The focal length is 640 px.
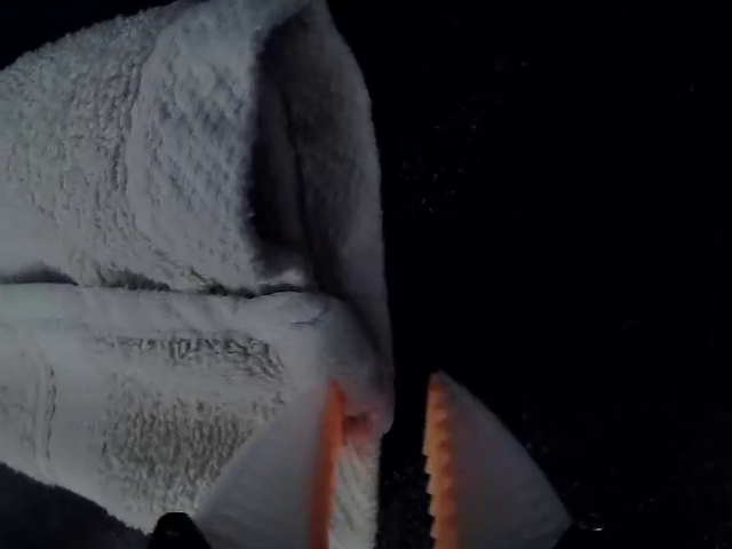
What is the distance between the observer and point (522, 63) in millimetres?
102

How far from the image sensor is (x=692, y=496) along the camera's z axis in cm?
12.3
